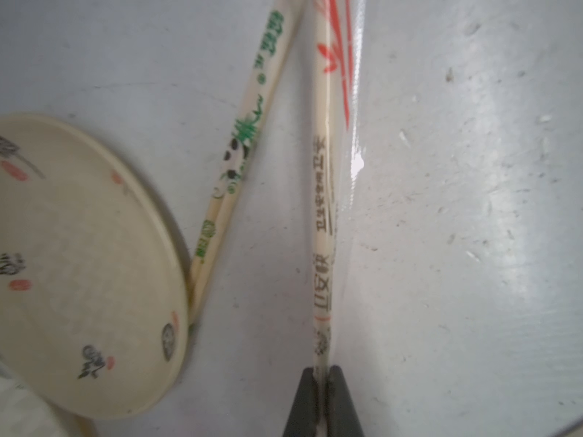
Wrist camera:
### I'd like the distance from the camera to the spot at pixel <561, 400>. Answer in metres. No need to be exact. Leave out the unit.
0.08

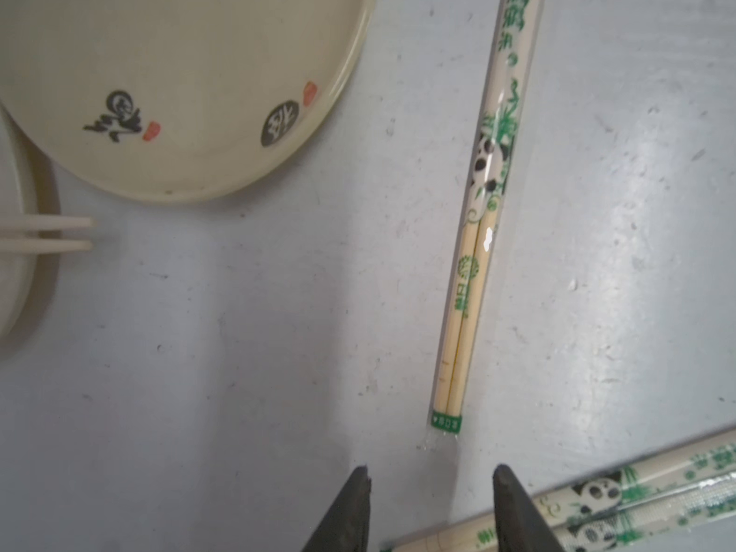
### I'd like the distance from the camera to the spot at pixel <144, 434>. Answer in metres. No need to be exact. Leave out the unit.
0.16

